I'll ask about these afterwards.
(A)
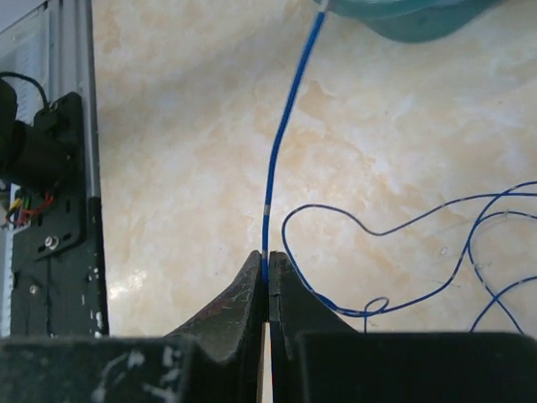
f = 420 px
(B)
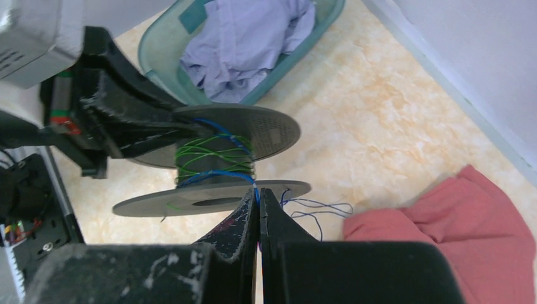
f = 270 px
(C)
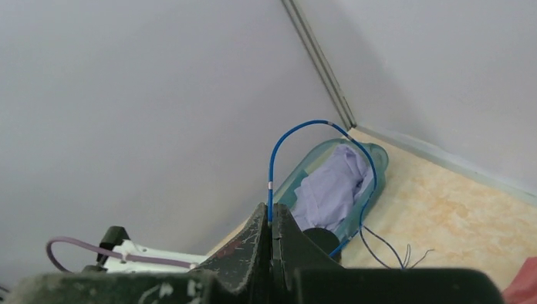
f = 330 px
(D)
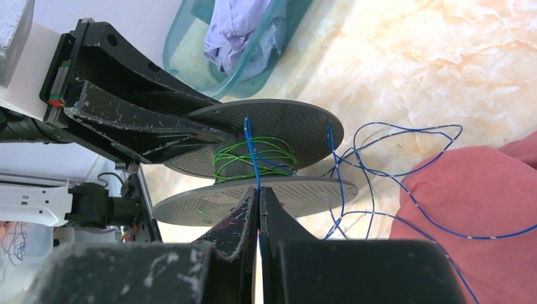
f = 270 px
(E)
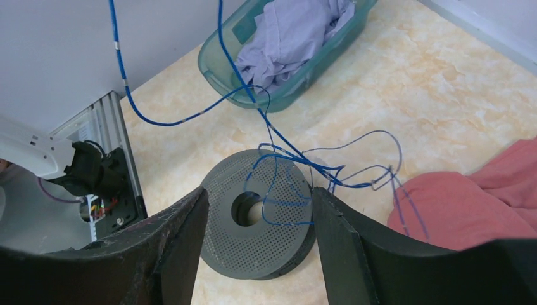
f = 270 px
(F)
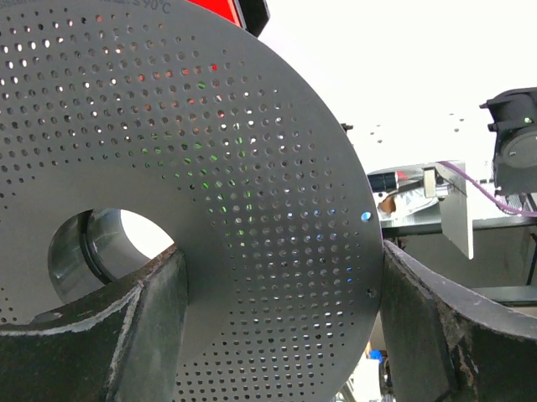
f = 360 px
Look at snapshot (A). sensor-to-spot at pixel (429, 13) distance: 32.6 centimetres
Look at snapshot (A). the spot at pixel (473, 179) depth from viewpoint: 28.4 centimetres
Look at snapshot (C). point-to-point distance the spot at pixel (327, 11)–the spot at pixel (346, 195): 45.1 centimetres
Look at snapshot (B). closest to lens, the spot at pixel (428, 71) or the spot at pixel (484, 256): the spot at pixel (484, 256)
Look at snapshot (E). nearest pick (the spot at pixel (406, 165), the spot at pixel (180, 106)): the spot at pixel (406, 165)
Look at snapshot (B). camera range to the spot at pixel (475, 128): 47.3 centimetres
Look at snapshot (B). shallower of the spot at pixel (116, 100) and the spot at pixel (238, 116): the spot at pixel (116, 100)
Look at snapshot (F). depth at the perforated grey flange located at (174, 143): 12.2 centimetres
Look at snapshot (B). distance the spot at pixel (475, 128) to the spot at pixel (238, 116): 45.3 centimetres
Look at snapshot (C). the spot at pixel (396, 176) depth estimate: 83.6 centimetres
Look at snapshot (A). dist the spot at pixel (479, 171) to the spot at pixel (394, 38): 13.4 centimetres
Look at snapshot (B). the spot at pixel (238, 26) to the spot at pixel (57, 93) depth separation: 33.4 centimetres
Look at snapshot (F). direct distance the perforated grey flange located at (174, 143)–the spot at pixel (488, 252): 547.7 centimetres
